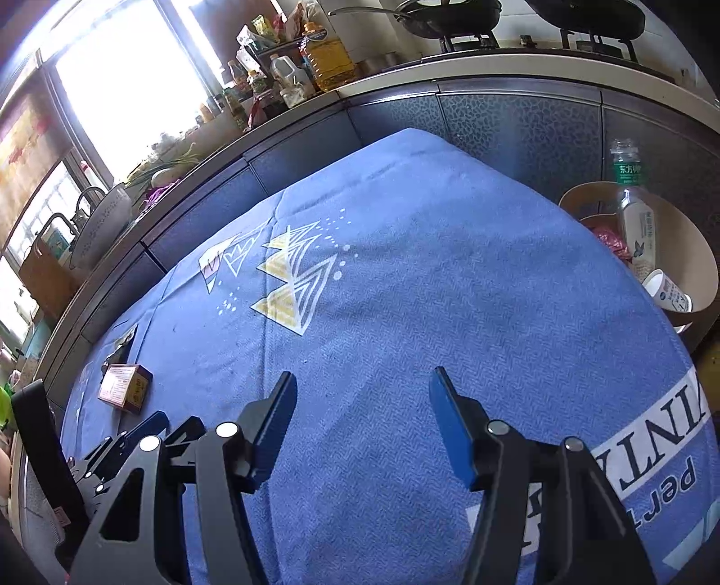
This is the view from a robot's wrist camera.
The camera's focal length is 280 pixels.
Operator: The surface at (x=434, y=114) is how far from the camera? A rough figure will do.
Robot: 53 cm
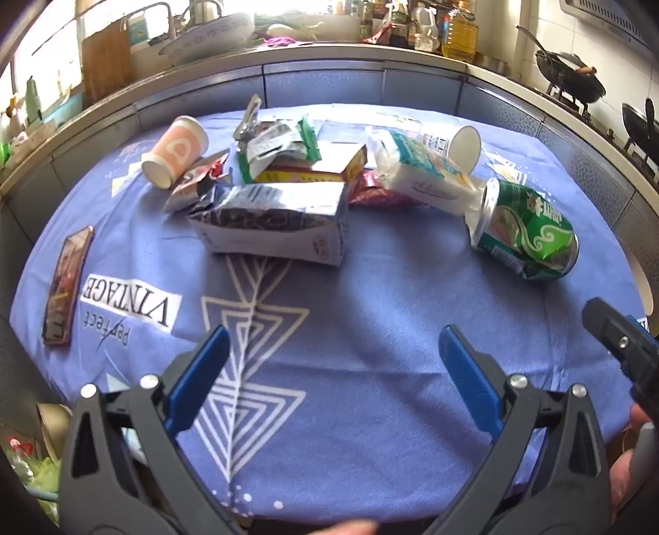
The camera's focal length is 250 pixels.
Operator: The surface at (x=137, y=120) is how far from the camera? A rough figure will do.
Robot: 46 cm
